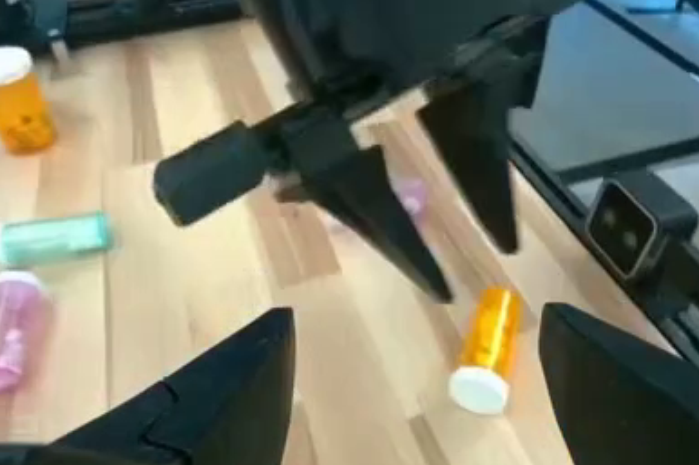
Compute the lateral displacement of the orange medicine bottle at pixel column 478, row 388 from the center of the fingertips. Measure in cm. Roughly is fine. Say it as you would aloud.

right: four centimetres

